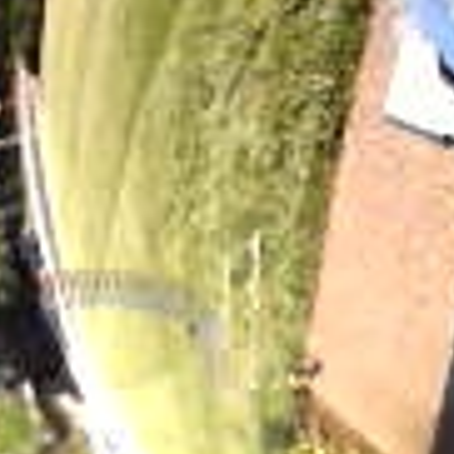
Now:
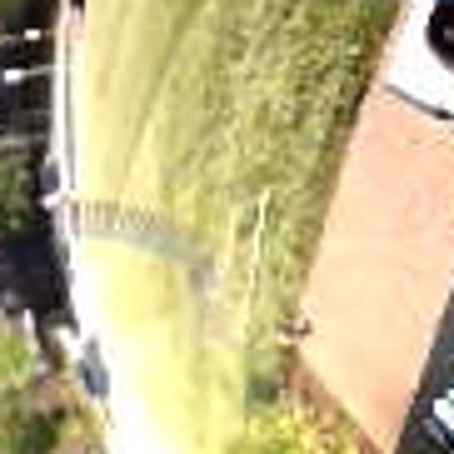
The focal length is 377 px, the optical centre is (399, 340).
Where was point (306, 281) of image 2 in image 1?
[310, 320]
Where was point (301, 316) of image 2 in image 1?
[309, 356]
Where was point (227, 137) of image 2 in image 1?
[207, 186]
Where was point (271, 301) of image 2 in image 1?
[276, 344]
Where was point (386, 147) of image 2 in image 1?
[374, 176]
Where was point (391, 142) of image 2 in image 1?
[379, 170]
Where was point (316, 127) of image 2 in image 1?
[299, 165]
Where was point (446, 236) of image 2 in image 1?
[449, 258]
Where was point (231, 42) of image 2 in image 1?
[198, 90]
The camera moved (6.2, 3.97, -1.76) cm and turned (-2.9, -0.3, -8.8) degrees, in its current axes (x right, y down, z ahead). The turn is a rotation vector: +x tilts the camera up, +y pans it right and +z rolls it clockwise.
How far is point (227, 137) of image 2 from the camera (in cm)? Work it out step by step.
Same point in image 1: (207, 186)
Lens distortion: too large to triangulate
Depth by eye ≈ 198.0 cm
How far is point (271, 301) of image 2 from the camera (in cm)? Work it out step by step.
Same point in image 1: (276, 344)
Lens distortion: small
With the camera's turn undone = (276, 344) rotated by (2.9, 0.3, 8.8) degrees = (280, 306)
Disparity in x = 280 - 271 = 9 px, too small to triangulate
Depth by eye ≈ 215.8 cm
